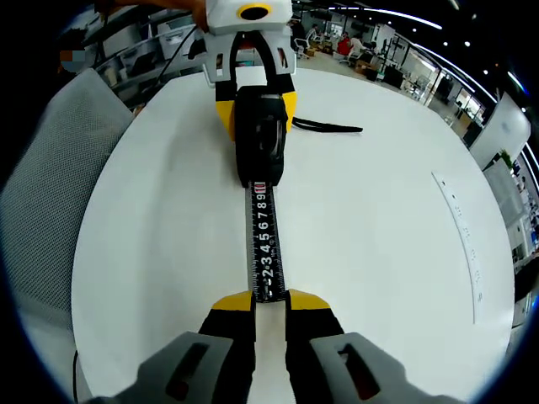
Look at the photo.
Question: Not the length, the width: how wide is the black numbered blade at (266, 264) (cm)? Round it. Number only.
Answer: 2

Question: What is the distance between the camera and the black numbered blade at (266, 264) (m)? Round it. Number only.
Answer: 0.13

